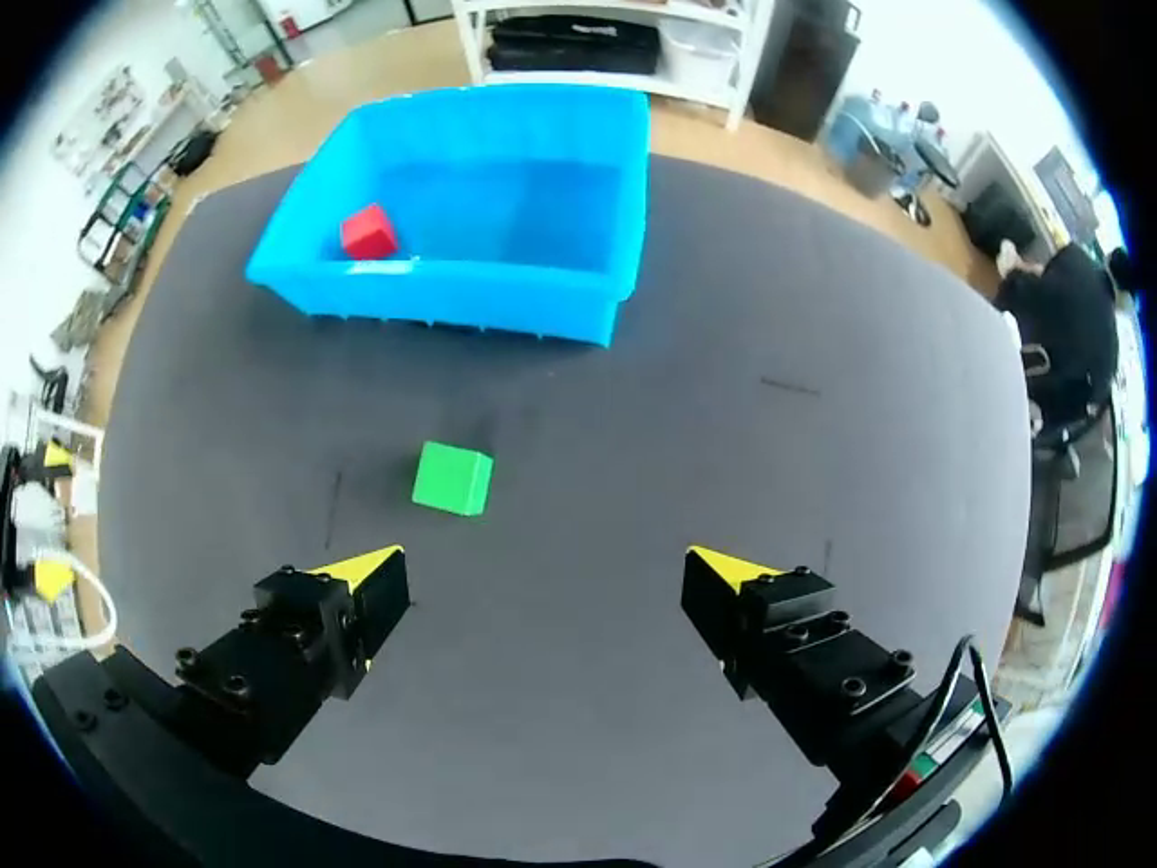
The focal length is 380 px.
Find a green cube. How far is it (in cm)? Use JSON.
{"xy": [454, 478], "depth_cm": 17.5}
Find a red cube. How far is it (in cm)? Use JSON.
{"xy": [366, 228], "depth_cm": 20.8}
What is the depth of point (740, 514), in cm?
18.8
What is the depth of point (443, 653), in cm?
18.2
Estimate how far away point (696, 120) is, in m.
1.145
